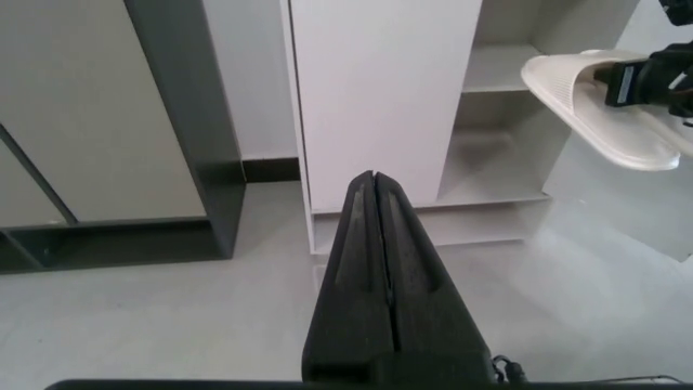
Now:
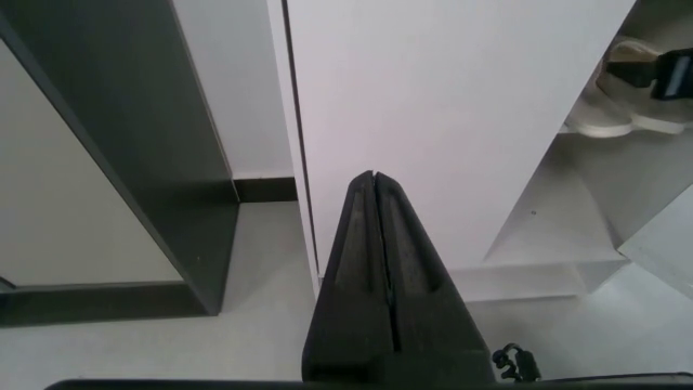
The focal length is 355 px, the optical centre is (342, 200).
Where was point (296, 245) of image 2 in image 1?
[294, 212]
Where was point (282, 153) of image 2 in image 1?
[283, 137]
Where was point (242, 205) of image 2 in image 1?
[248, 184]
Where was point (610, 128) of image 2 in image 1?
[509, 83]
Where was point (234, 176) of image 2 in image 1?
[243, 157]
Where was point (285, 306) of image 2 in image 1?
[286, 254]
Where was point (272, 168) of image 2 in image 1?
[274, 150]
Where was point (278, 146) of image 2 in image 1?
[280, 131]
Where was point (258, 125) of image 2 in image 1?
[264, 112]
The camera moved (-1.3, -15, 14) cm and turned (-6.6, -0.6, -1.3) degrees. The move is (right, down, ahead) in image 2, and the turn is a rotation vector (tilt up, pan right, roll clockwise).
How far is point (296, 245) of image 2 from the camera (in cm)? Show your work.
Match in image 1: (294, 212)
Lens distortion: small
With the camera's turn undone = (294, 212) rotated by (6.6, 0.6, 1.3) degrees = (298, 170)
Parallax in y = 170 - 245 = -75 px
Pixels from centre = 170 - 200 = -30 px
Depth = (focal length * move down - pixels from centre * move ahead) / parallax = (355 * (-15) - (-30) * 14) / (-75) = (-5325 - (-420)) / (-75) = -4905 / (-75) = 65.4 cm
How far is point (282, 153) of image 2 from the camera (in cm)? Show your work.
Match in image 1: (283, 137)
Lens distortion: small
With the camera's turn undone = (283, 137) rotated by (6.6, 0.6, 1.3) degrees = (287, 93)
Parallax in y = 93 - 153 = -60 px
Pixels from centre = 93 - 200 = -107 px
Depth = (focal length * move down - pixels from centre * move ahead) / parallax = (355 * (-15) - (-107) * 14) / (-60) = (-5325 - (-1498)) / (-60) = -3827 / (-60) = 63.8 cm
